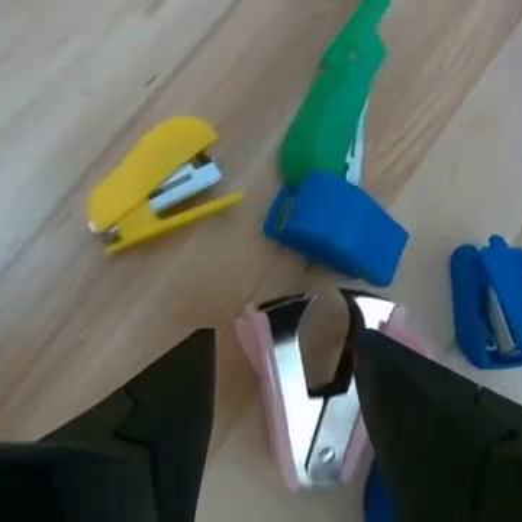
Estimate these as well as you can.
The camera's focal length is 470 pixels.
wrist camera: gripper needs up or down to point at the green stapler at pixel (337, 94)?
up
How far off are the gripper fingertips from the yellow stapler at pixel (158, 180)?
5.2 cm
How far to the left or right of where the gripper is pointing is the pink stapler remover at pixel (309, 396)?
right by 0.7 cm
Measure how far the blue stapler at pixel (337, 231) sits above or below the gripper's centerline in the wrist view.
up by 2.2 cm
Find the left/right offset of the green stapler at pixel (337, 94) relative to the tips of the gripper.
right by 1.6 cm
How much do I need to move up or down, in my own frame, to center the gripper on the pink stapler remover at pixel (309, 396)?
down by 2.1 cm
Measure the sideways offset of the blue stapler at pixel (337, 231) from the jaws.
right by 1.3 cm
